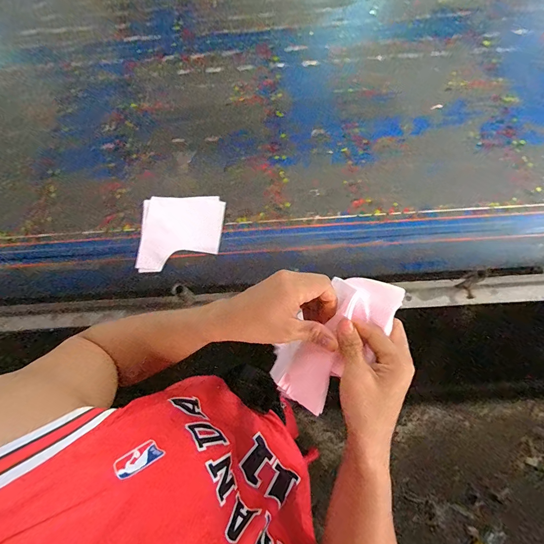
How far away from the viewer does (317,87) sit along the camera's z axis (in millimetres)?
748

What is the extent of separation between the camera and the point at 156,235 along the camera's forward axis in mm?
618

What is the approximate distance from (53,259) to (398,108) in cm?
78.9

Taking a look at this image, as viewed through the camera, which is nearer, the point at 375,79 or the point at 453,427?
the point at 375,79

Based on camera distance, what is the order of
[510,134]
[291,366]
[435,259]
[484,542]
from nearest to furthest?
[291,366] → [435,259] → [510,134] → [484,542]

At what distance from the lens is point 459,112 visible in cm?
71.2

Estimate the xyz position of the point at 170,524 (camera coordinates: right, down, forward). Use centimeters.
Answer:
(-7.1, 17.8, 22.6)

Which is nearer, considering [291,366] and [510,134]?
[291,366]

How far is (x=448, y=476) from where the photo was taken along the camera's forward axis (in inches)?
54.36

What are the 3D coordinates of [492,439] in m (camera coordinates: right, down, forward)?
(0.918, 0.696, 1.336)

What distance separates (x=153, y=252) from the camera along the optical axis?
2.009ft

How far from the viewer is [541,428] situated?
1.309 meters

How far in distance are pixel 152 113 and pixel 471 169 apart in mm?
703

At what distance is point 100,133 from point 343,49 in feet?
1.989

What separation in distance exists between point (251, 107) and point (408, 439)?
4.577 feet

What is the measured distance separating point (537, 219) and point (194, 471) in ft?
2.406

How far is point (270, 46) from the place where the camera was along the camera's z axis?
31.06 inches

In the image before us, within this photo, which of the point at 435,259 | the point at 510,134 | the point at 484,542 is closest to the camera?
the point at 435,259

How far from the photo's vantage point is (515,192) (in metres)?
0.641

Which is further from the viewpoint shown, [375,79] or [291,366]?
[375,79]

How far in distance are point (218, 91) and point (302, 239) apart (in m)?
0.428

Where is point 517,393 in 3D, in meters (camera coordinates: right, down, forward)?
(1.043, 0.518, 1.363)

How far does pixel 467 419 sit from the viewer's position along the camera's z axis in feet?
4.305
